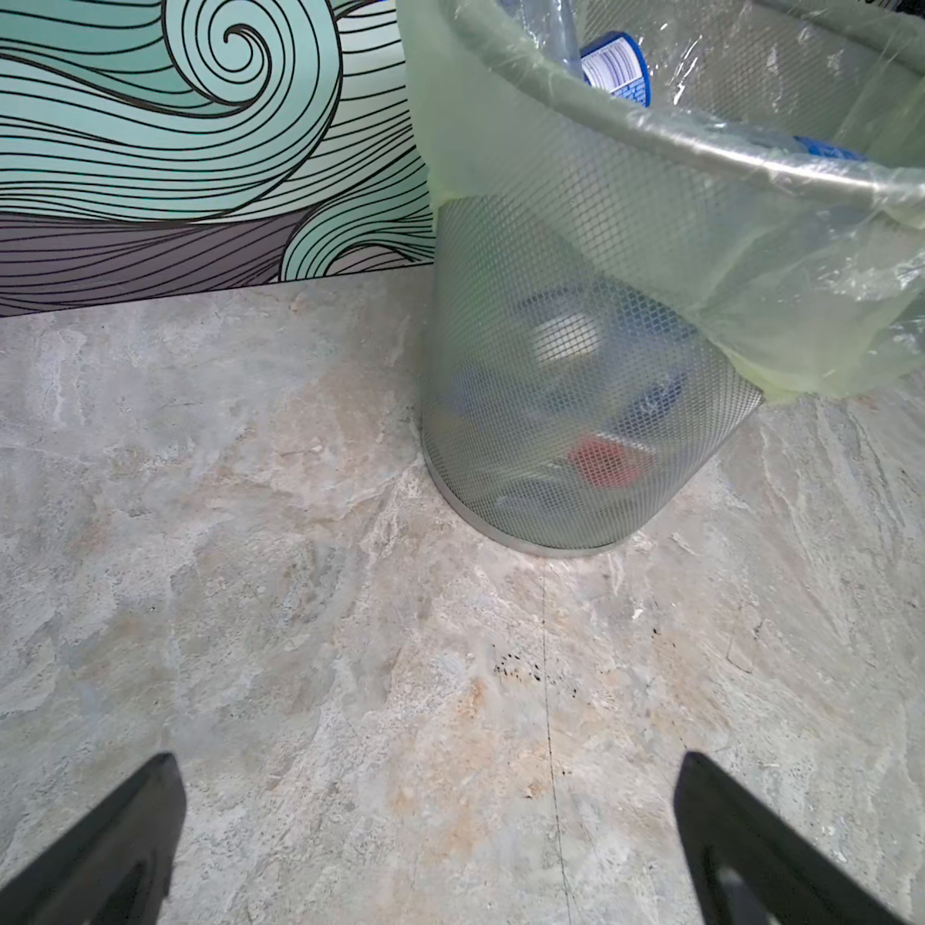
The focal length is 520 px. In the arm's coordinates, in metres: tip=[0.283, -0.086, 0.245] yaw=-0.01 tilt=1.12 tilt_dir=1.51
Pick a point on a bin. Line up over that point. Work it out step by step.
Bin: pixel (674, 267)
Going straight down, the gripper lands at: (380, 849)
Gap right in the picture ≈ 0.092 m
Gap up in the picture ≈ 0.160 m
Picture right, in the arm's axes = (cos(yaw), sin(yaw)) = (cos(-0.01), sin(-0.01)) = (1.000, -0.010)
Picture up, in the arm's axes = (-sin(yaw), cos(yaw)) = (0.010, 1.000)
Move = gap right × picture right + gap up × picture up = 0.092 × (1.000, -0.010) + 0.160 × (0.010, 1.000) = (0.094, 0.159) m
Target = tip + move = (0.283, -0.086) + (0.094, 0.159) = (0.377, 0.073) m
Distance to move = √(0.094² + 0.159²) = 0.185 m
Lined up to begin with (within 0.02 m)? 0.185 ≥ 0.02, so no
